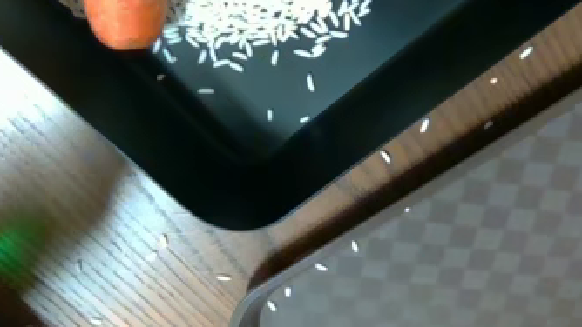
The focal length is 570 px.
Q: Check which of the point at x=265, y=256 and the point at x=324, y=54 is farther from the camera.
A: The point at x=265, y=256
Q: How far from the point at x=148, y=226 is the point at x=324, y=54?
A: 11.7 centimeters
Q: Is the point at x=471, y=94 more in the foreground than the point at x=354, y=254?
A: Yes
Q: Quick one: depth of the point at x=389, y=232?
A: 26.3 centimeters
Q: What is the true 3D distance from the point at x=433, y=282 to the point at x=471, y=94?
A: 9.9 centimeters
